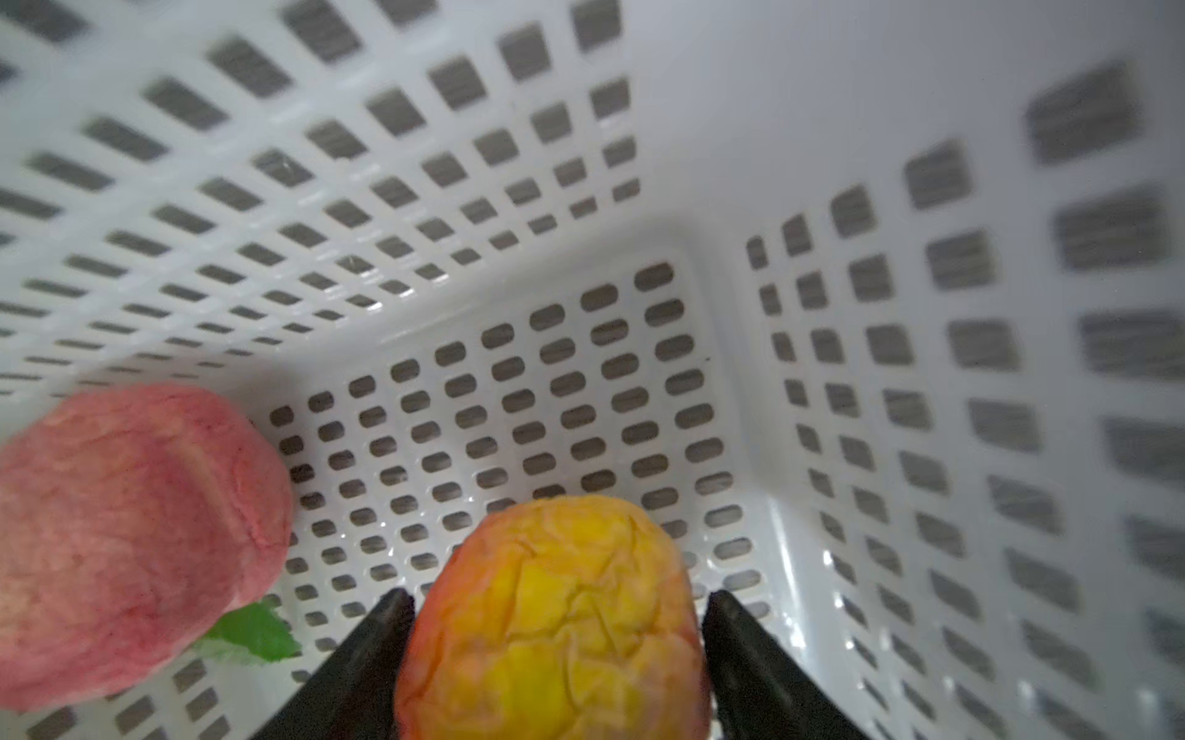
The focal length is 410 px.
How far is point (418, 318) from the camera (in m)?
0.125
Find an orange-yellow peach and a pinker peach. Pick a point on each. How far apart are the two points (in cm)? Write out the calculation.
Orange-yellow peach: pixel (557, 615), depth ≈ 7.2 cm
Pinker peach: pixel (128, 538), depth ≈ 8.8 cm
Difference across the image ≈ 9.2 cm
Depth difference = 8.8 − 7.2 = 1.6 cm
Total distance = √(difference across the image² + depth difference²) = √(9.2² + 1.6²) = 9.3 cm
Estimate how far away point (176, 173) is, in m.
0.060
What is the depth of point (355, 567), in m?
0.141
